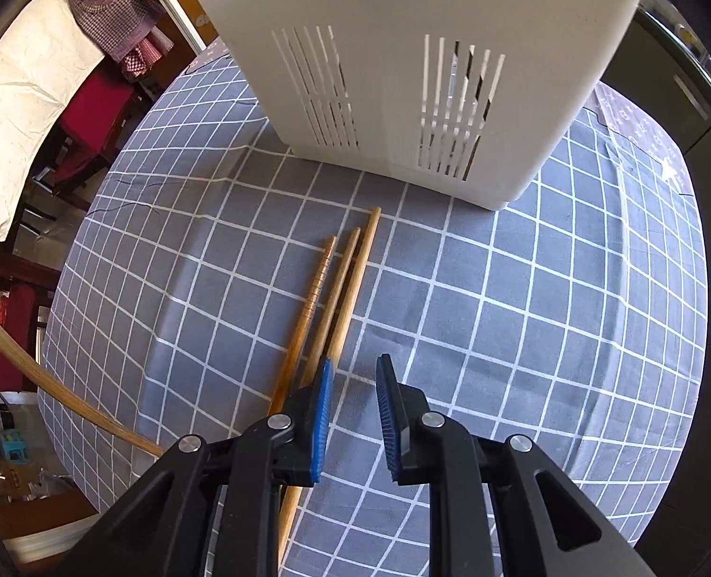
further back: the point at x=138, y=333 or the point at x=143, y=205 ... The point at x=143, y=205.
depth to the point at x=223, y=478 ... 6.2 centimetres.
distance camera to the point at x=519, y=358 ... 12.5 centimetres.
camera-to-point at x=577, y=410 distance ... 11.3 centimetres.
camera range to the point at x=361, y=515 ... 11.8 centimetres.
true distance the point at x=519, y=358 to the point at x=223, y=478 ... 13.6 centimetres.
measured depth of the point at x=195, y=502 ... 4.9 centimetres.
